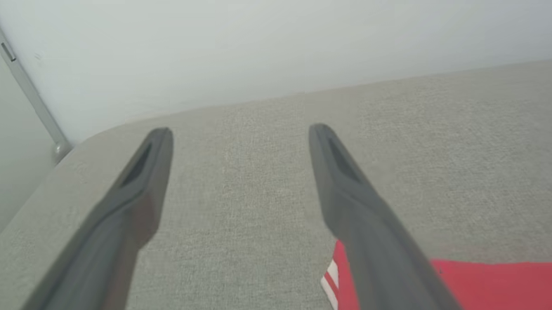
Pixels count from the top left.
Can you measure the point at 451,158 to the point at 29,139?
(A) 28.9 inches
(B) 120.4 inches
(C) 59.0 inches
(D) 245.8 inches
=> (A)
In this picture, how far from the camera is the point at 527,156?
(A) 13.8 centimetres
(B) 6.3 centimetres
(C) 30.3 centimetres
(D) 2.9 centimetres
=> (C)
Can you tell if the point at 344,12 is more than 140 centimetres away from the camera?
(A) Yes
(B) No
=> (B)
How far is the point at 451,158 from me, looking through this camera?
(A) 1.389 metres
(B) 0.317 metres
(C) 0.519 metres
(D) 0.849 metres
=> (B)
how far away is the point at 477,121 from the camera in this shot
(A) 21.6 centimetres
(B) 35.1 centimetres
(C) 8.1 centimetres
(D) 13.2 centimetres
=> (B)
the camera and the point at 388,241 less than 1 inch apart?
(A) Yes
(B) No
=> (B)
